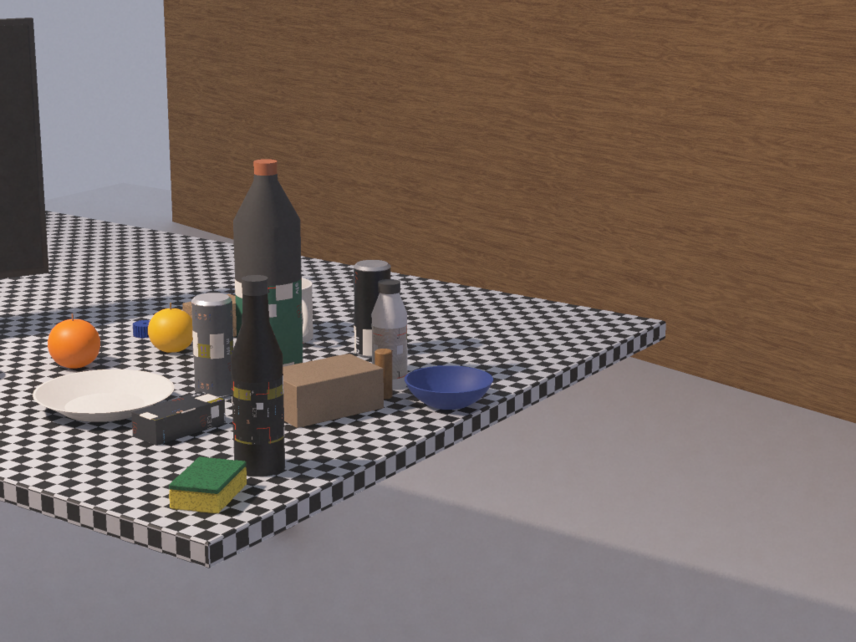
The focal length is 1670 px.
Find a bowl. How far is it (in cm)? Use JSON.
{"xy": [448, 385], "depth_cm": 223.9}
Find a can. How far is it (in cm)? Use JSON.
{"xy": [212, 343], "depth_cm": 219.1}
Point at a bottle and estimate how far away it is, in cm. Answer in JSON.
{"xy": [391, 328], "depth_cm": 223.2}
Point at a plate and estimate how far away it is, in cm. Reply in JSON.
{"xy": [103, 394], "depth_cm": 222.4}
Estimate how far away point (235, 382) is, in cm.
192.7
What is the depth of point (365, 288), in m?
2.363
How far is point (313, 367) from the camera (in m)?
2.169
